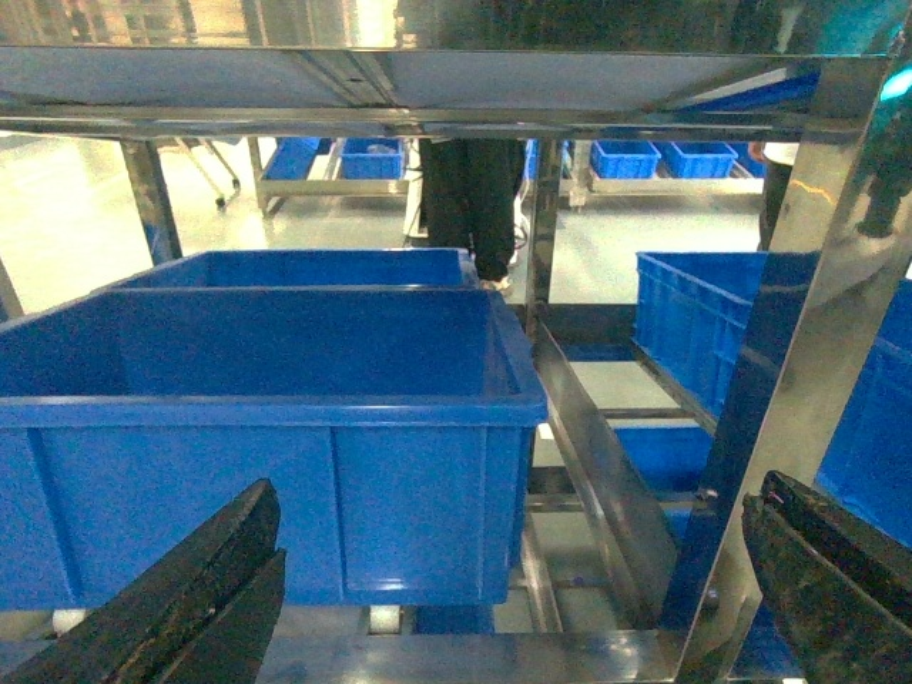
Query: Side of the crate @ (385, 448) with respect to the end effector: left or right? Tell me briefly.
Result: Pretty sure it's left.
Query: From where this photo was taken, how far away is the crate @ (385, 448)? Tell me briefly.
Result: Estimated at 37.2 centimeters.
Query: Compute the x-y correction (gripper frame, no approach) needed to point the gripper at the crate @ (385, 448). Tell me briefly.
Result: Shift 6.2 centimeters to the left and 17.0 centimeters down.
